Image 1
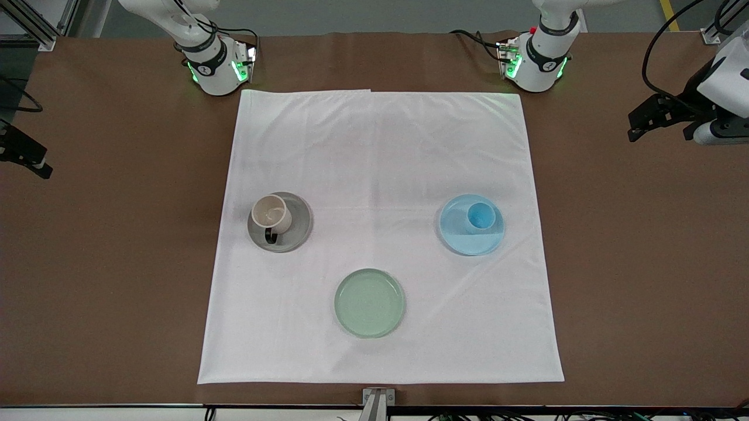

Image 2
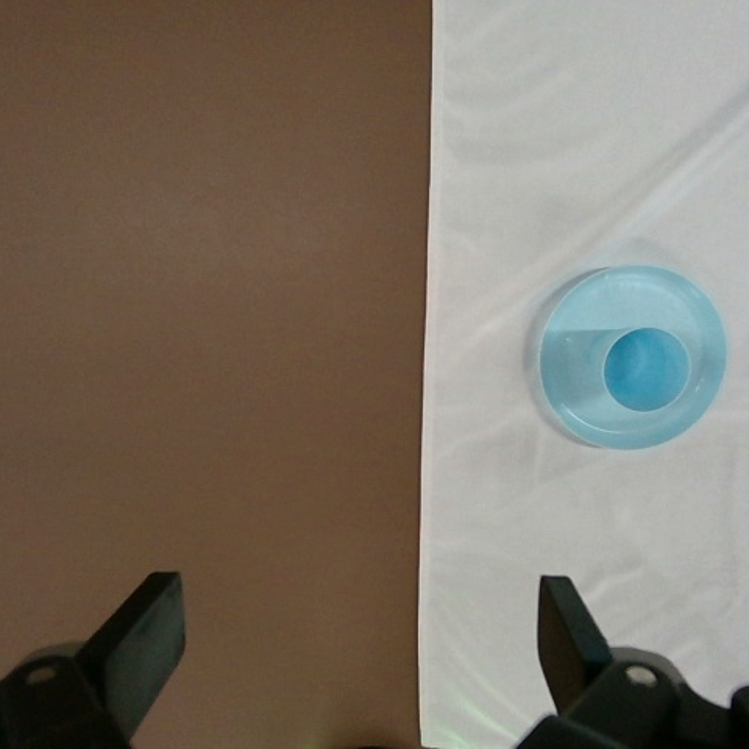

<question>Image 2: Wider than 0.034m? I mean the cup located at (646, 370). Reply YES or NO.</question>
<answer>YES</answer>
